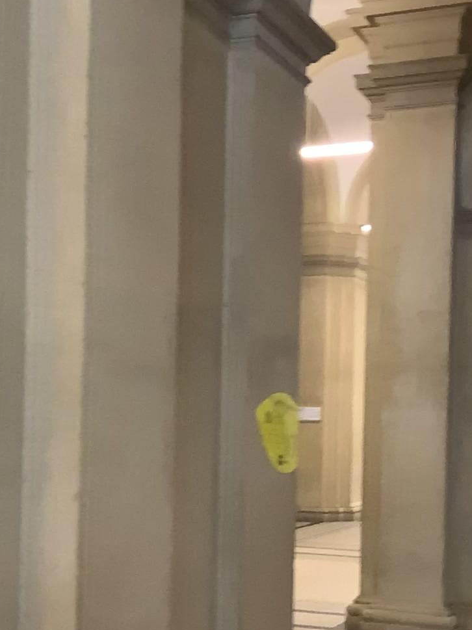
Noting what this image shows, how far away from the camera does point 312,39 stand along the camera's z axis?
432cm

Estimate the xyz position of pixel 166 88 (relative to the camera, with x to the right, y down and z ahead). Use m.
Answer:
(-0.22, -0.71, 3.41)

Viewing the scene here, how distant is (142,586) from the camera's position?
3.17 m

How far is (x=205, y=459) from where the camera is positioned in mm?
3738

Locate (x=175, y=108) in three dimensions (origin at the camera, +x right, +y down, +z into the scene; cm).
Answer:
(-20, -68, 356)

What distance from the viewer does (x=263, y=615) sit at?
3.94 m

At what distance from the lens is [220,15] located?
3.86m

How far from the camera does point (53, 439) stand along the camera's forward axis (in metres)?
2.89

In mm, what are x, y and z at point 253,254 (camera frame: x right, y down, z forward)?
(69, -226, 3971)

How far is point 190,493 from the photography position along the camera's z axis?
3684 mm

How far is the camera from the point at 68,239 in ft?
9.58

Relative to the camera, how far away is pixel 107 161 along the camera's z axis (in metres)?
3.01
